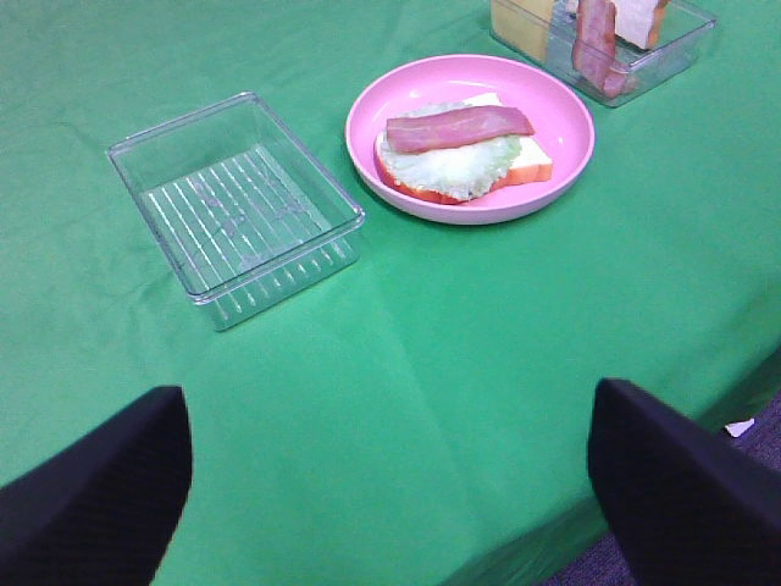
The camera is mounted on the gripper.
How far must you still advance to be level with the bacon strip at <459, 127> (millimeters)? Answer: 422 mm
Quick check: fingertips to the bread slice at <532, 165>, along the approach axis, how far (millimeters)? Answer: 389 mm
To center the bacon strip at <459, 127> on the gripper's axis, what sideways and vertical motion is required (millimeters)? Answer: 67 mm to the right and 0 mm up
